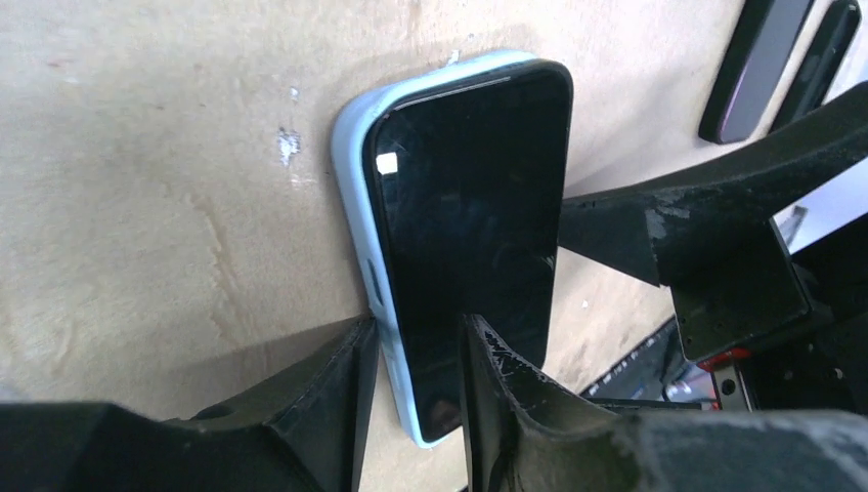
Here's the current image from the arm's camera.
Q: how far are the fingertips from the phone case at (x=369, y=107)?
Answer:
7.3 cm
